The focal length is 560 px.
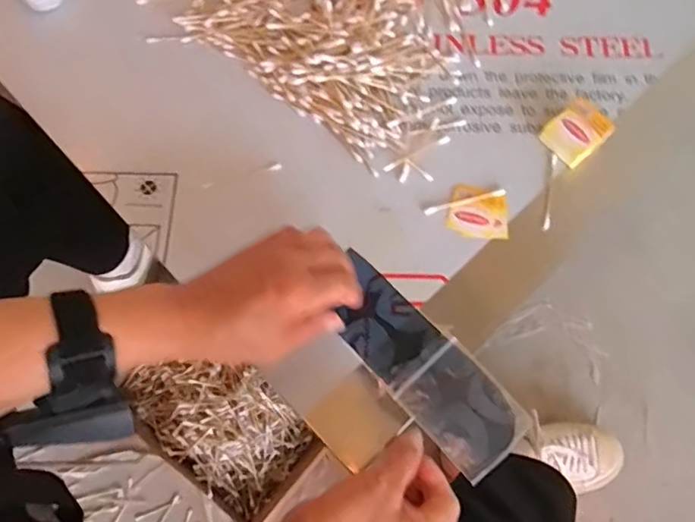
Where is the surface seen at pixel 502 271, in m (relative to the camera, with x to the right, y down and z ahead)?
(0.129, 0.009, 0.466)

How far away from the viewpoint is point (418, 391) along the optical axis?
0.431 m

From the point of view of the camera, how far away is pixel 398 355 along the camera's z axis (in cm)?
44.1

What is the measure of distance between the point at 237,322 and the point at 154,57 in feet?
1.040

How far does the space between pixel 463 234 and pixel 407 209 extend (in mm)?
52

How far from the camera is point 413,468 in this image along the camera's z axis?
378 mm

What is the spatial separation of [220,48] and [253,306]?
296 millimetres

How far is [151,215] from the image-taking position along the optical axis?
0.480 meters

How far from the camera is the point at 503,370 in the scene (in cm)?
88.4

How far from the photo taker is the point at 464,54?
1.751ft

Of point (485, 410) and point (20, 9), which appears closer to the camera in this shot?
point (485, 410)

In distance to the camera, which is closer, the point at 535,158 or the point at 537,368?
the point at 535,158

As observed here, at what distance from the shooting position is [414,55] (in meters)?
0.526

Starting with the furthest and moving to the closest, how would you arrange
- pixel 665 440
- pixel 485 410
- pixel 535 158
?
pixel 665 440, pixel 535 158, pixel 485 410

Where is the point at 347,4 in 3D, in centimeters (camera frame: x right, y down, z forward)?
(0.0, -24.9, 54.6)

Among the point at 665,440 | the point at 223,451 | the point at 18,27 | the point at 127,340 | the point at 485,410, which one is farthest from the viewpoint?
the point at 665,440

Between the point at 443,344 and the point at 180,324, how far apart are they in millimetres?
205

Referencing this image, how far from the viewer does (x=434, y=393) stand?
432 mm

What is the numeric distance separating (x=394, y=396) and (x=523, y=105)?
0.290 m

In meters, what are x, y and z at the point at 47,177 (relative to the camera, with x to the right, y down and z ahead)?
(-0.287, -0.080, 0.538)

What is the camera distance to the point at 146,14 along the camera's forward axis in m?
0.541

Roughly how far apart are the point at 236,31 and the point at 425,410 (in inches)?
15.14

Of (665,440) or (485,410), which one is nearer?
(485,410)
